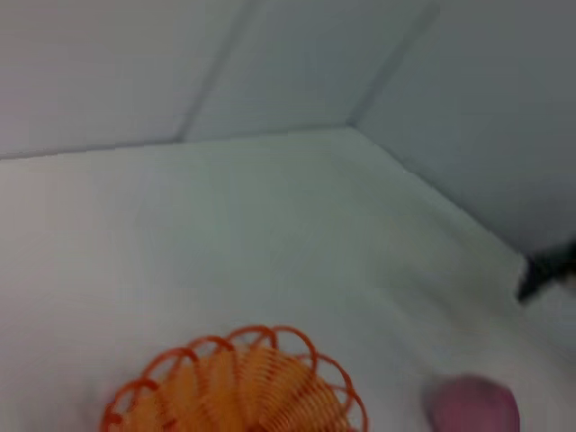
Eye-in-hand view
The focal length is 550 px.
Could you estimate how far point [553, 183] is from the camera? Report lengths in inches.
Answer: 30.3in
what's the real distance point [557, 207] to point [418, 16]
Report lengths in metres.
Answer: 0.331m
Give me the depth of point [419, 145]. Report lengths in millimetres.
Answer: 842mm
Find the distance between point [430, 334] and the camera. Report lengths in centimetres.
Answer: 51.6cm
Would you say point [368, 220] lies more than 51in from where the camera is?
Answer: no
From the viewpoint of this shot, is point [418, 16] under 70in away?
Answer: yes
